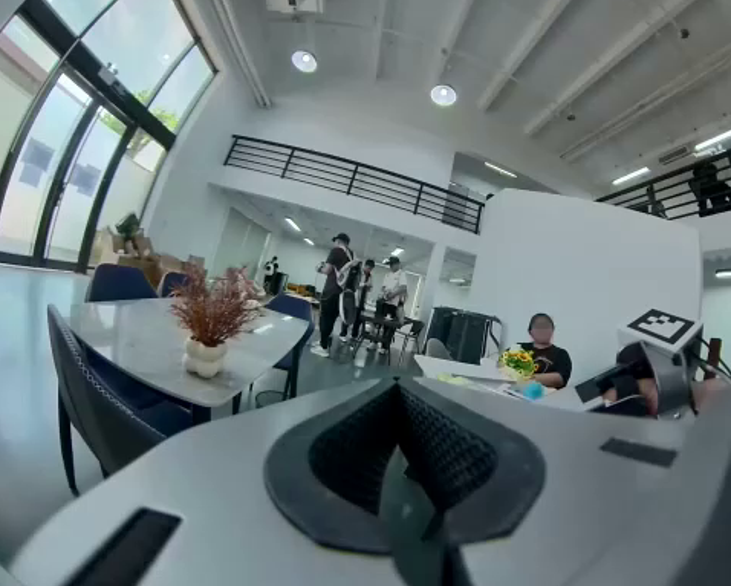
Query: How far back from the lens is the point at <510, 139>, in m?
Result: 4.68 m.
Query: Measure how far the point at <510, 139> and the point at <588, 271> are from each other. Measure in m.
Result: 4.93 m.
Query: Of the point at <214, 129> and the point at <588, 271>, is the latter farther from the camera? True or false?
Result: False.
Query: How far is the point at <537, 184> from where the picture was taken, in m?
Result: 4.88 m.
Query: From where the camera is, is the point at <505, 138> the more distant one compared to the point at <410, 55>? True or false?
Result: True.
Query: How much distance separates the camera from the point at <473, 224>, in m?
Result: 4.87 m.
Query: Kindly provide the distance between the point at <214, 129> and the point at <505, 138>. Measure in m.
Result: 7.14 m.
